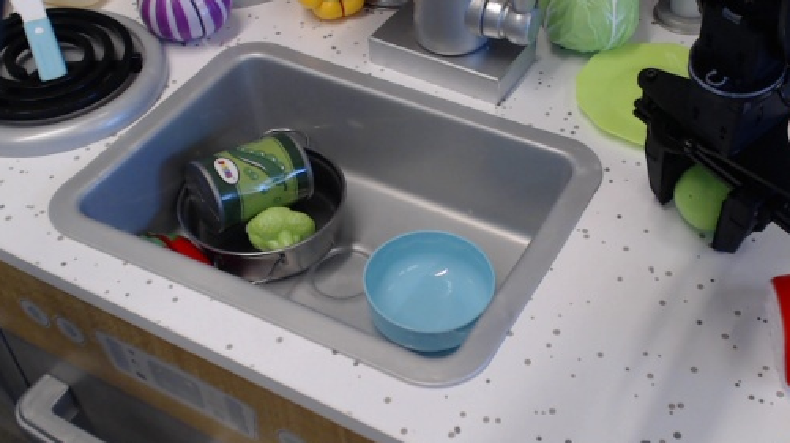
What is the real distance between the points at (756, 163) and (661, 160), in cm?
5.5
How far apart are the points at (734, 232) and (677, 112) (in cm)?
6.3
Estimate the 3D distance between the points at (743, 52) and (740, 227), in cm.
9.8
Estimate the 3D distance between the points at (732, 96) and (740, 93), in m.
0.003
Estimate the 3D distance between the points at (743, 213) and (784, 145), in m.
0.04
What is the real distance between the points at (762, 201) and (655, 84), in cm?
7.6
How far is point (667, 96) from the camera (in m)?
0.45
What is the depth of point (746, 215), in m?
0.44
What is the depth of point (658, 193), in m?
0.50
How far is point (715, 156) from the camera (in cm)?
45.5
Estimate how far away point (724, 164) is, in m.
0.45
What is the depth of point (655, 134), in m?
0.46
